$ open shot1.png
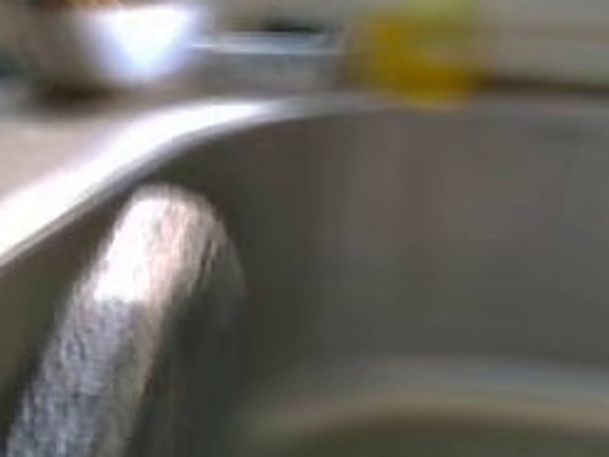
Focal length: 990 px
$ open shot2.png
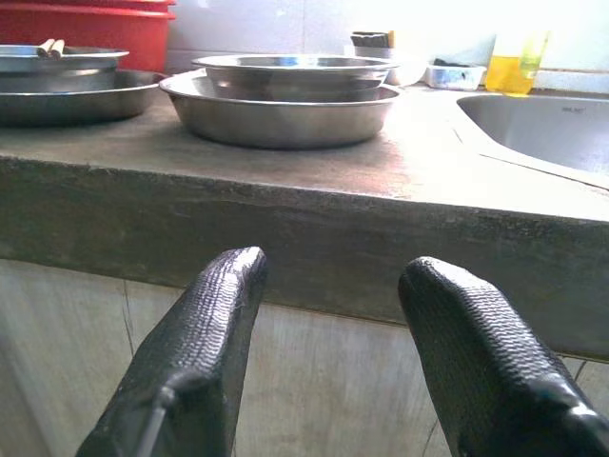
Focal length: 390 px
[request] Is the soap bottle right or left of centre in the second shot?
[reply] right
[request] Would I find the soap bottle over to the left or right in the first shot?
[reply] right
